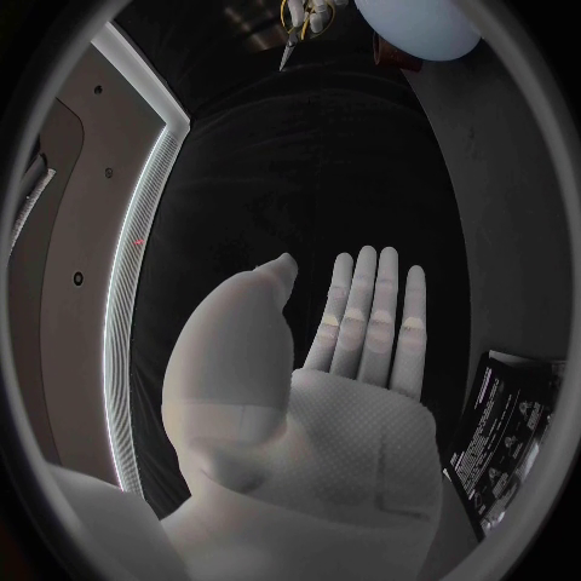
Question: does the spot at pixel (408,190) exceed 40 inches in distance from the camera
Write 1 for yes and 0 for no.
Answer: 0

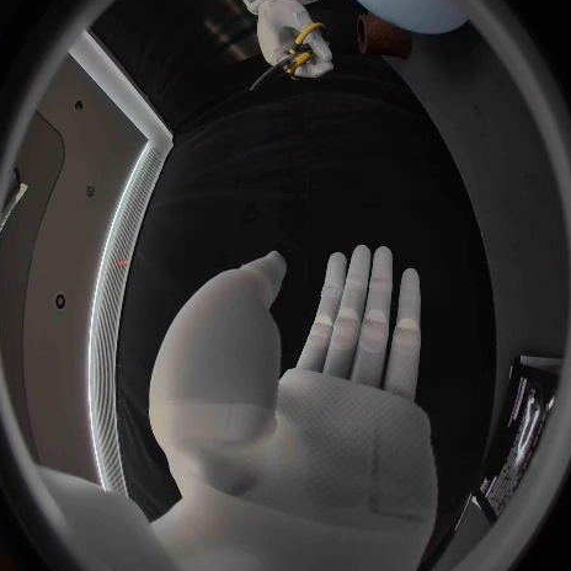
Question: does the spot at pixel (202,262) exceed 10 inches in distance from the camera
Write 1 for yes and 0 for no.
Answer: 1

